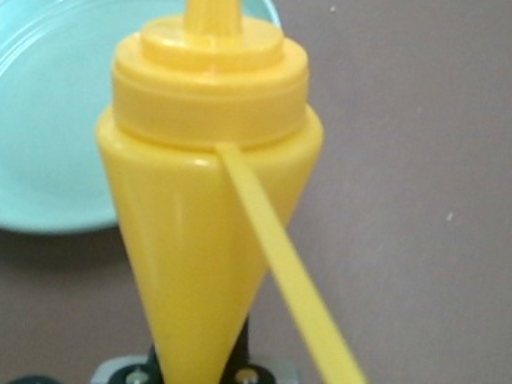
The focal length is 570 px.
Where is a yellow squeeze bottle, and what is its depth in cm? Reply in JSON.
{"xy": [211, 76], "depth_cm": 9.9}
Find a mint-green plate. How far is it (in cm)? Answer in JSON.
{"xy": [15, 93], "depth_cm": 32.7}
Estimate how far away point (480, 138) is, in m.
0.269
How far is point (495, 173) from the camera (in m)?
0.257
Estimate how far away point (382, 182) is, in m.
0.263
